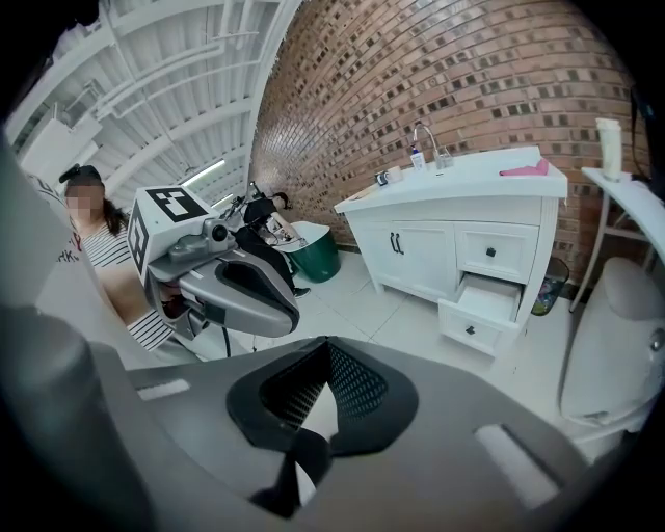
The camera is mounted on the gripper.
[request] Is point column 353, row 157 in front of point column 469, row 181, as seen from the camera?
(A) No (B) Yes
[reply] A
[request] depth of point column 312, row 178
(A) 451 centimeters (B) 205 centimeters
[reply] B
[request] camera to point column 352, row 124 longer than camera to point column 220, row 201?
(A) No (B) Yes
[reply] A
